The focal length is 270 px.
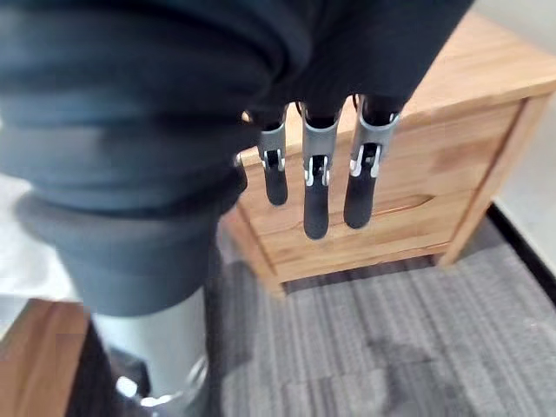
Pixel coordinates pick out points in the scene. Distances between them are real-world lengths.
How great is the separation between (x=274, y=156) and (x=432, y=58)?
0.086 meters

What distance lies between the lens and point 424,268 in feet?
2.410

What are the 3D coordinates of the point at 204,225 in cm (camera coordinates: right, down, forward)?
(-1.5, 0.1, 6.9)

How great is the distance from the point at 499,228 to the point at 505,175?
0.373m

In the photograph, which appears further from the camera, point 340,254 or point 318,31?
point 340,254

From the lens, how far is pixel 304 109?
103 mm

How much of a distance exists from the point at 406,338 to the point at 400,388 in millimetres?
111

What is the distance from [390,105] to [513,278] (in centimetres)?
82.2

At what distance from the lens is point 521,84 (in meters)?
0.345

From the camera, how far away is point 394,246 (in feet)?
2.020

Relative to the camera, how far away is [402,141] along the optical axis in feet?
1.295

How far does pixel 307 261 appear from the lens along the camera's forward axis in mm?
636

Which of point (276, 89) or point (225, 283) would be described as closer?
point (276, 89)

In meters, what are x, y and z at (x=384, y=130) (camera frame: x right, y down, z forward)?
(0.049, -0.037, 0.112)

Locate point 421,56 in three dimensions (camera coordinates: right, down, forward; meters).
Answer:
(0.042, -0.044, 0.074)

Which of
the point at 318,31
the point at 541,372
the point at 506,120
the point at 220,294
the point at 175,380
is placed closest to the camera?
the point at 318,31

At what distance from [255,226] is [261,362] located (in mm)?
402

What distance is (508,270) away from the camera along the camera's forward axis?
681mm

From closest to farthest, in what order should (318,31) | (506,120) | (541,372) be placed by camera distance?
(318,31) < (506,120) < (541,372)

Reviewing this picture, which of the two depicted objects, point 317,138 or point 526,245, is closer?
point 317,138

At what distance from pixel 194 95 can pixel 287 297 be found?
30.52 inches

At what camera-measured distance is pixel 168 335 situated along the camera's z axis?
3.29 inches

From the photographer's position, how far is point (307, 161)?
13.5 centimetres
